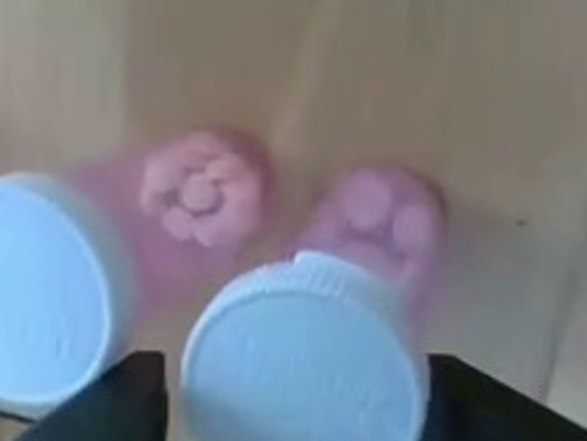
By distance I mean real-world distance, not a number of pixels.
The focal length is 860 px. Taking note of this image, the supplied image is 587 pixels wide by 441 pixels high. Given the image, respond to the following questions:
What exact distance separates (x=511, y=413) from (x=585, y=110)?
63 millimetres

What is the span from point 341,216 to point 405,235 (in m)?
0.01

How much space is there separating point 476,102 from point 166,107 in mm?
52

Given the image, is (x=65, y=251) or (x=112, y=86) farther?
(x=112, y=86)

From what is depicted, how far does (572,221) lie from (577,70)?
0.94 inches

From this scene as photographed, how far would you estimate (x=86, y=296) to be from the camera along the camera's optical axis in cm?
9.3

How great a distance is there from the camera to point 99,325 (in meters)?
0.09

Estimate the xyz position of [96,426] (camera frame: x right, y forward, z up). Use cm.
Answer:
(-1.9, 7.9, -1.9)

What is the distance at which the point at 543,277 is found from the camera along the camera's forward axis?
5.69 inches

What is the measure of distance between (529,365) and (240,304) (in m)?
0.08

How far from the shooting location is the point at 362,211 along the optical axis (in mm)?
140

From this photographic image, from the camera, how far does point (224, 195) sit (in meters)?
0.14

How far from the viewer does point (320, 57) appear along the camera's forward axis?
0.14 meters

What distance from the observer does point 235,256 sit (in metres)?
0.15

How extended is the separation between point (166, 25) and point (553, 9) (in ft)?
0.20

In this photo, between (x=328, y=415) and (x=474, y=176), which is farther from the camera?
(x=474, y=176)

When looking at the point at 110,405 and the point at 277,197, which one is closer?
the point at 110,405

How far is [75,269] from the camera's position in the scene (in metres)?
0.09

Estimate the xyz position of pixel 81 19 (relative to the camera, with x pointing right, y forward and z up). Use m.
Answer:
(-0.037, 0.149, 0.035)

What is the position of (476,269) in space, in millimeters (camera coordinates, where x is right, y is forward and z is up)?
(30, 146, -8)

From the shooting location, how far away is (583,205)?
14.0cm
